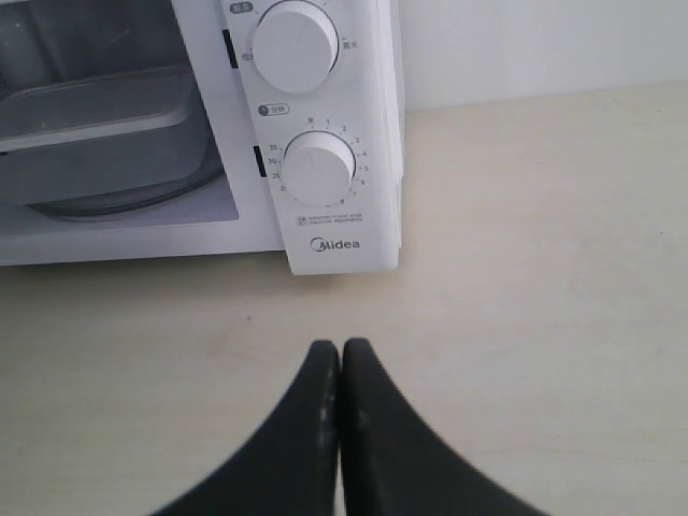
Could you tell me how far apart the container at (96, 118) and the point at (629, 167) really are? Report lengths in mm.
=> 464 millimeters
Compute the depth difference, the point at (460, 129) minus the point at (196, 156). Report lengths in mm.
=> 146 millimeters
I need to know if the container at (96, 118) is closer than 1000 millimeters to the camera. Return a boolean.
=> True
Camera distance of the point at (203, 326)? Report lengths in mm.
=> 408 millimeters
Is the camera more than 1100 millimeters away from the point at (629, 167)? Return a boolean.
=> False
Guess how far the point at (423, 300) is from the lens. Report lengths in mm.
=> 390 millimeters
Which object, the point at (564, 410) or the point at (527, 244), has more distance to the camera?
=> The point at (527, 244)
